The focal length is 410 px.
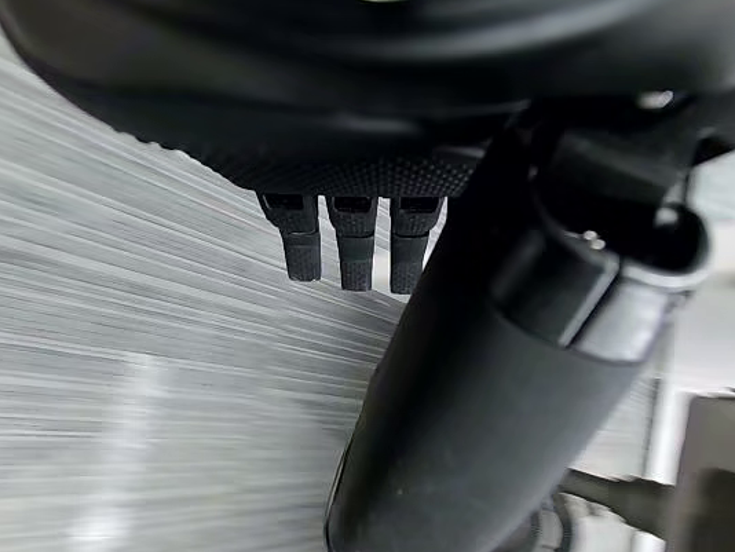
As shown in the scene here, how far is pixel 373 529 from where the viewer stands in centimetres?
6.1

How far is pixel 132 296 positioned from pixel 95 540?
0.343 meters

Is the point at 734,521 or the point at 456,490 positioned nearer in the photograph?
the point at 456,490

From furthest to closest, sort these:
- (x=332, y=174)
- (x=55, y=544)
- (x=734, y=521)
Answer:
(x=55, y=544) > (x=734, y=521) > (x=332, y=174)

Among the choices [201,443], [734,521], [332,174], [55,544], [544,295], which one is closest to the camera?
[544,295]

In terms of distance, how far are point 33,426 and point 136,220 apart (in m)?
0.297

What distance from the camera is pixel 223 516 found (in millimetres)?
677

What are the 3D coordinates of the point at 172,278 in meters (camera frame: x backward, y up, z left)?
(-0.639, -0.006, 0.295)

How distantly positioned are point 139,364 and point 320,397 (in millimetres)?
345

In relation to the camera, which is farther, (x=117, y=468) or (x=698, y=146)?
(x=117, y=468)

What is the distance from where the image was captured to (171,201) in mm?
643

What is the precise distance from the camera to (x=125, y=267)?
1.957 feet

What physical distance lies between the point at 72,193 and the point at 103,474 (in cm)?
38.2

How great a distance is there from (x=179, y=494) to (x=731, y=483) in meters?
0.749

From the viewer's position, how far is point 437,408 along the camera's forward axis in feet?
0.157

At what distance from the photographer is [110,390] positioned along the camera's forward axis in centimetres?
57.5

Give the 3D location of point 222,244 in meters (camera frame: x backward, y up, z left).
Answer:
(-0.693, 0.050, 0.237)

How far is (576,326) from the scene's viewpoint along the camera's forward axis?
0.136 ft

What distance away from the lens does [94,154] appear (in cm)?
57.8

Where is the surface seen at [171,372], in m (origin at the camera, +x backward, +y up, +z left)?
(-0.631, -0.149, 0.300)

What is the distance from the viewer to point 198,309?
66.3 cm

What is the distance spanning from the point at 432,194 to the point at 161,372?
0.646 meters

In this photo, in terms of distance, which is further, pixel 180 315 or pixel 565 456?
pixel 180 315
